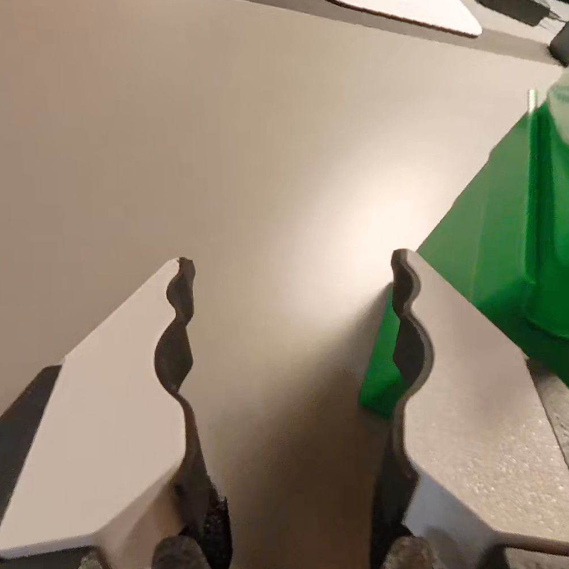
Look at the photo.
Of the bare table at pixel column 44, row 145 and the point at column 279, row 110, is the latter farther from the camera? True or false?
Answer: True.
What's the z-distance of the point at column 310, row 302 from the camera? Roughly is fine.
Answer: 21 centimetres.
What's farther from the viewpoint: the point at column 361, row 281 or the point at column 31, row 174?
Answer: The point at column 361, row 281.
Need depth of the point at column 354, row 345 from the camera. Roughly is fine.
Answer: 20 centimetres.
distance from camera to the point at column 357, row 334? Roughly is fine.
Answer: 21 centimetres.
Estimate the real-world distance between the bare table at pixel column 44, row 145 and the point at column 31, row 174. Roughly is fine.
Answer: 2 centimetres.
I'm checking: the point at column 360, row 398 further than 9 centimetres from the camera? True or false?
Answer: True.
